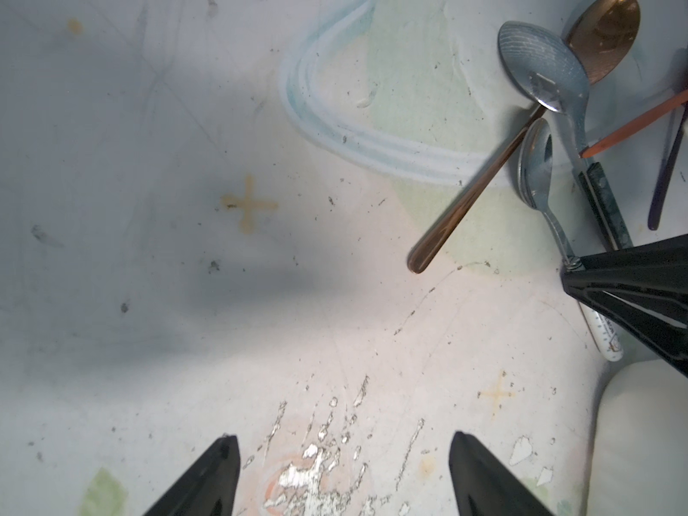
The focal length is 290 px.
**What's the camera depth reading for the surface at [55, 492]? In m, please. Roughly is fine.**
Around 0.11 m

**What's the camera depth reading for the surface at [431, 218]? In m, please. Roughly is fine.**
Around 0.16 m

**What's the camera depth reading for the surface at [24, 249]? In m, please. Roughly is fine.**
Around 0.11 m

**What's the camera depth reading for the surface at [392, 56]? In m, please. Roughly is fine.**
Around 0.15 m

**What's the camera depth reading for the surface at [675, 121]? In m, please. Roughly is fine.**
Around 0.23 m

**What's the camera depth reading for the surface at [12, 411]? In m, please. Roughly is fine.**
Around 0.11 m

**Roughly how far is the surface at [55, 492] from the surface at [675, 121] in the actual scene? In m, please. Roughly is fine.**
Around 0.44 m

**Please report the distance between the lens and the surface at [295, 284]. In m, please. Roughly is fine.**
Around 0.14 m

